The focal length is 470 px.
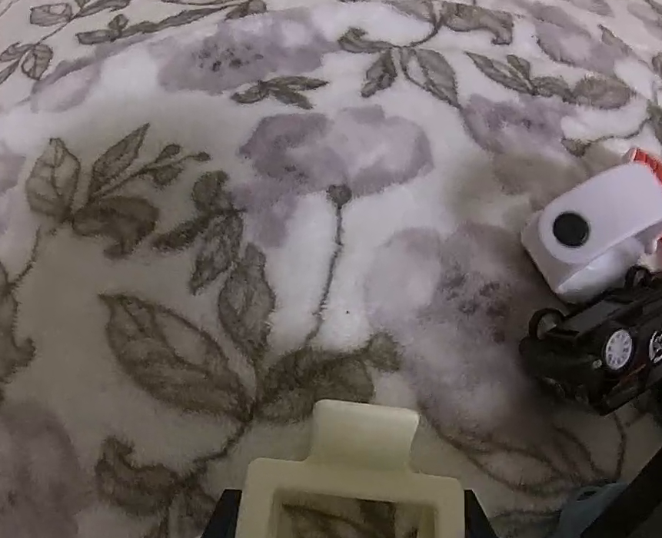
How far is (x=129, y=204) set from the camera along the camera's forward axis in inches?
6.21

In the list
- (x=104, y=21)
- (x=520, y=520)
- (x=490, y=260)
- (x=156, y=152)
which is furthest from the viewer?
(x=104, y=21)

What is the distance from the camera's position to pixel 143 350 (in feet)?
0.44

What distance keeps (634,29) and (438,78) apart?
17.4 cm

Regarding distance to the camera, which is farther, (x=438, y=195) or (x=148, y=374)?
(x=438, y=195)

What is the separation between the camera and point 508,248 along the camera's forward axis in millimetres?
151

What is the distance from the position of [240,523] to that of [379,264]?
0.09 metres

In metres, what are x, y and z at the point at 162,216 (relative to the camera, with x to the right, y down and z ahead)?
(-0.057, -0.020, 0.155)

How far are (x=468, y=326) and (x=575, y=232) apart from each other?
1.74 inches

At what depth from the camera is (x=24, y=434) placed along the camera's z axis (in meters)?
0.12

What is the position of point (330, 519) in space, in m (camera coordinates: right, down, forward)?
(0.000, 0.065, 0.112)

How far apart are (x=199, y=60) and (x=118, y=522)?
0.597 feet

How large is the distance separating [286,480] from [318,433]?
0.043 ft

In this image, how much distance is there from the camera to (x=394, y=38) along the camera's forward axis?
199 millimetres

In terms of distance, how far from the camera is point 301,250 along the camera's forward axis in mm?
148

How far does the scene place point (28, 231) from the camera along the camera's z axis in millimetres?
154

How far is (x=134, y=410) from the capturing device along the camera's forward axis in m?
0.12

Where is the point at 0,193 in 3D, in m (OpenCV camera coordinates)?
(-0.138, -0.041, 0.164)

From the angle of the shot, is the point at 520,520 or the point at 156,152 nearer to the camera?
the point at 520,520

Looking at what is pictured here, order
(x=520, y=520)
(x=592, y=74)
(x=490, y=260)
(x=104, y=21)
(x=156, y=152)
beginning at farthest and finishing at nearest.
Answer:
(x=104, y=21) → (x=592, y=74) → (x=156, y=152) → (x=490, y=260) → (x=520, y=520)

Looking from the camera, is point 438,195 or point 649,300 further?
point 438,195

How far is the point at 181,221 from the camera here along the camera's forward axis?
154 millimetres

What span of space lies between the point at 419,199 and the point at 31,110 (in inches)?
7.00
